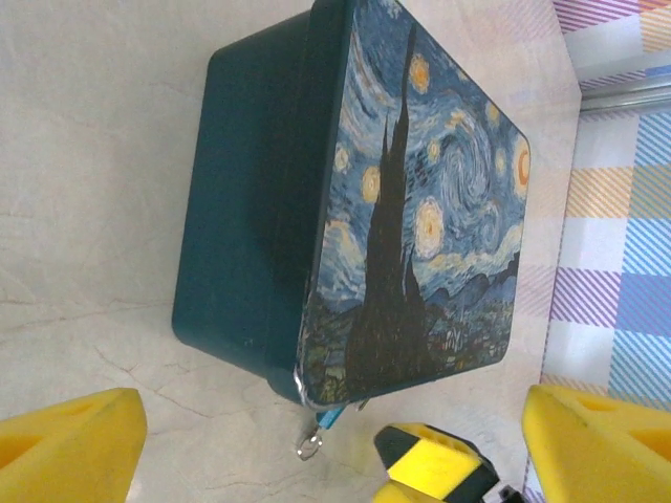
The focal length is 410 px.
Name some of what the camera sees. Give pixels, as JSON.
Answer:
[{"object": "padlock", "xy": [331, 416]}]

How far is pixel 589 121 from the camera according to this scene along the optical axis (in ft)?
2.339

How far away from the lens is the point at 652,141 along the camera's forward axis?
0.647m

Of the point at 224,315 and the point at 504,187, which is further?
the point at 504,187

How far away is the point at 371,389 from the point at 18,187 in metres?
0.125

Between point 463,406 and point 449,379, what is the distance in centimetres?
5.0

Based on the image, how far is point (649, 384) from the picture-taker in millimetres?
573

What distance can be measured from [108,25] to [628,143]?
0.783 metres

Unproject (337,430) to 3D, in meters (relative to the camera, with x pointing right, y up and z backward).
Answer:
(0.004, -0.106, -0.244)

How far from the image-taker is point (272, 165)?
12.8cm

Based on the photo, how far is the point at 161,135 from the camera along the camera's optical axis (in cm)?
15.2

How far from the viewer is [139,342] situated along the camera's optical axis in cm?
15.2

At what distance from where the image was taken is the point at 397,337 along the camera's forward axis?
145mm

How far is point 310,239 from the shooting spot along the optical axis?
4.38 inches

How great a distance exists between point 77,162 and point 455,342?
16.2cm

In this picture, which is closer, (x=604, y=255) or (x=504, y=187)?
(x=504, y=187)

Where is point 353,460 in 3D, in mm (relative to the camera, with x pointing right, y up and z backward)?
(15, -131, -259)
